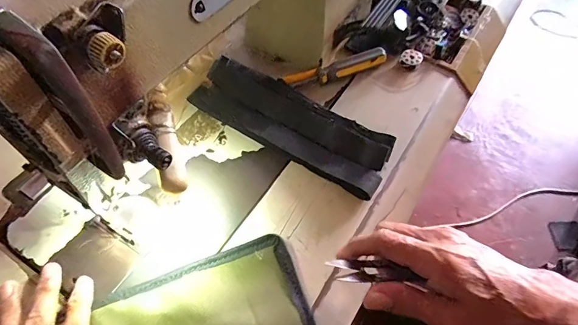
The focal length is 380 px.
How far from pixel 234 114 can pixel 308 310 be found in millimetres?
217

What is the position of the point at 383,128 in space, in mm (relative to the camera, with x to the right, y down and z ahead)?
(101, -37, 408)

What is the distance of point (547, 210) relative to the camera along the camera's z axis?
1.22m

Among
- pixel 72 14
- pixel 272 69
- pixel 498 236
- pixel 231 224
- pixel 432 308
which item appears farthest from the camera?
pixel 498 236

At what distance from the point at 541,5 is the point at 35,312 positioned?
2.06 m

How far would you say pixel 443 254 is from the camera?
0.860ft

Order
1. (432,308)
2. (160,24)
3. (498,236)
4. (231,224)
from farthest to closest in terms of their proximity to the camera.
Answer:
1. (498,236)
2. (231,224)
3. (432,308)
4. (160,24)

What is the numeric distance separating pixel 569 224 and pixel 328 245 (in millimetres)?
1191

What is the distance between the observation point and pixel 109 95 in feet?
0.69

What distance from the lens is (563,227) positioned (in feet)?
3.89

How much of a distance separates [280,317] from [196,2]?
236 millimetres

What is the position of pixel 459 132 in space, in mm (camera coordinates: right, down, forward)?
(603, -107, 1361)

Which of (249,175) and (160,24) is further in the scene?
(249,175)

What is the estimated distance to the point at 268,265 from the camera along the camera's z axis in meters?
0.32

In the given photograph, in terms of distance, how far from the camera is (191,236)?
0.35 meters

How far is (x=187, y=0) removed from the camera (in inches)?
8.91

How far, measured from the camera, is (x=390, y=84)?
0.45 m

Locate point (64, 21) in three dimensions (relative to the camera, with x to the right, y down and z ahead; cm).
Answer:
(-10.2, -6.4, 17.4)

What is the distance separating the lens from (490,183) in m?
1.25

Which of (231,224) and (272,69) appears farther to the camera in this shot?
(272,69)

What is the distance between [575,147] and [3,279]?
165.3 cm

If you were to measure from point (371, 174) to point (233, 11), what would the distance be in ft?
0.78

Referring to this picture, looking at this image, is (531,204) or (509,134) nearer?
(531,204)
